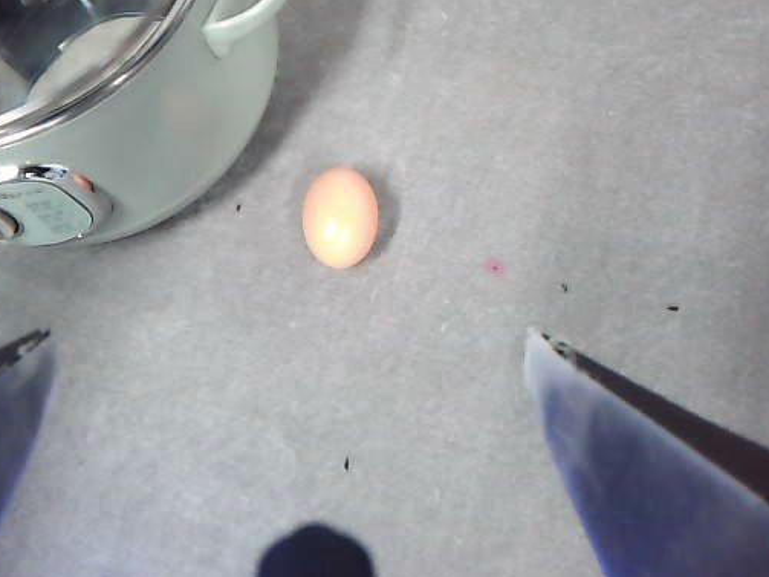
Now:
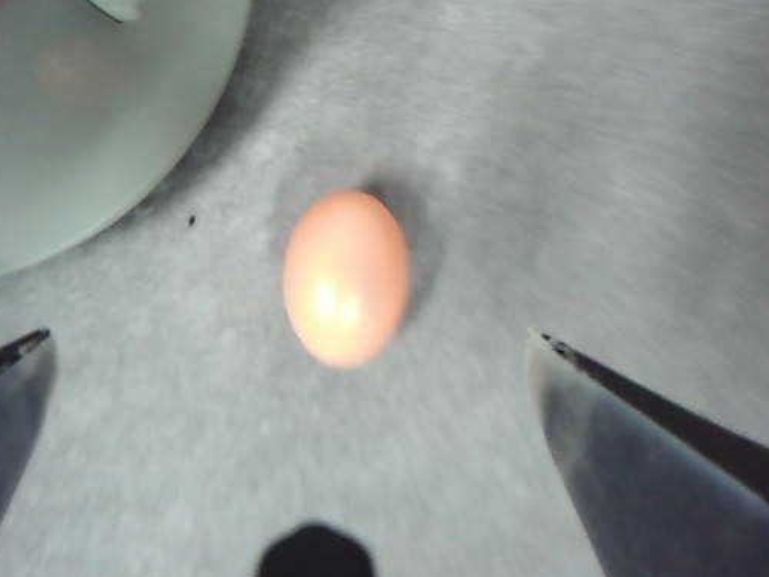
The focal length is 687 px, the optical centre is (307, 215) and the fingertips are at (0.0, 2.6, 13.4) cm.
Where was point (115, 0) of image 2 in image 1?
[220, 42]
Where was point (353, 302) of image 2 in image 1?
[347, 224]
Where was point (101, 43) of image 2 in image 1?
[207, 72]
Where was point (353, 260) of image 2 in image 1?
[345, 203]
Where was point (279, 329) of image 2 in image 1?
[299, 265]
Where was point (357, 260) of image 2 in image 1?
[347, 203]
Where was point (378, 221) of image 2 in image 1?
[359, 182]
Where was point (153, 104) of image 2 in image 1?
[222, 123]
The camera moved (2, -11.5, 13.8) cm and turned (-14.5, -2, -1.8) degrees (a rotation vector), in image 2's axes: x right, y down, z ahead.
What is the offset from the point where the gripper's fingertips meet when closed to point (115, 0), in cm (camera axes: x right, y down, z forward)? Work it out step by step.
In image 1: (220, 42)
Lens distortion: small
Corrected for the turn = (220, 42) rotated by (14.5, 2, 1.8) degrees = (246, -162)
Parallax in y = -162 - 0 = -162 px
Pixels from centre = -162 - 215 = -377 px
Depth = (focal length × move down - pixels from centre × move ahead) / parallax = (687 × (-11.5) - (-377) × 13.8) / (-162) = (-7900.5 - (-5202.6)) / (-162) = -2697.9 / (-162) = 16.7 cm
Right of the camera = (x - centre x) × depth / focal length = (115 - 307) × 16.7 / 687 = -4.7 cm
Down from the camera = (y - centre y) × depth / focal length = (0 - 215) × 16.7 / 687 = -5.2 cm
Offset = (right, down, depth) - fingertips = (-4.7, -5.2, 16.7) - (0.0, 2.6, 13.4) = (-4.7, -7.8, 3.3) cm
Between the fingers? no
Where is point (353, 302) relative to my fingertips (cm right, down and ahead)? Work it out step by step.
In image 1: (347, 224)
Lens distortion: small
Corrected for the turn = (347, 224) rotated by (14.5, 2, 1.8) degrees = (375, 48)
Parallax in y = 48 - 302 = -254 px
Pixels from centre = 48 - 215 = -167 px
Depth = (focal length × move down - pixels from centre × move ahead) / parallax = (687 × (-11.5) - (-167) × 13.8) / (-254) = (-7900.5 - (-2304.6)) / (-254) = -5595.9 / (-254) = 22.0 cm
Right of the camera = (x - centre x) × depth / focal length = (353 - 307) × 22.0 / 687 = 1.5 cm
Down from the camera = (y - centre y) × depth / focal length = (302 - 215) × 22.0 / 687 = 2.8 cm
Offset = (right, down, depth) - fingertips = (1.5, 2.8, 22.0) - (0.0, 2.6, 13.4) = (1.5, 0.2, 8.6) cm
Between the fingers? no
